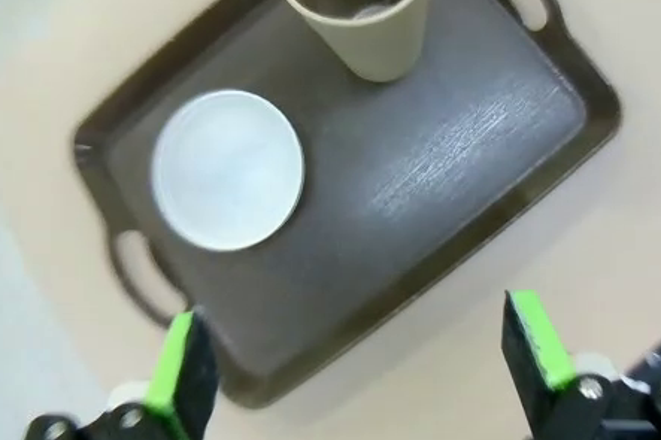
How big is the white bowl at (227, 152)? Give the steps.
True size ≈ 13.4 cm
Edge pixels: (226, 90), (226, 249)
Size in pixels = 249 − 90 = 159 px
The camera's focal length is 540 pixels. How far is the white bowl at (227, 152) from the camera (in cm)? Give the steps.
Distance from the camera = focal length × true size ÷ size in pixels = 540 × 13.4 ÷ 159 = 45.5 cm
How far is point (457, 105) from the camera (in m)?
0.430
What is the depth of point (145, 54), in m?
0.479
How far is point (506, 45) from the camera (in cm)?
43.5
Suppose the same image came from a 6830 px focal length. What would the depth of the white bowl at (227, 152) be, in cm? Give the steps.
Distance from the camera = focal length × true size ÷ size in pixels = 6830 × 13.4 ÷ 159 = 575.6 cm
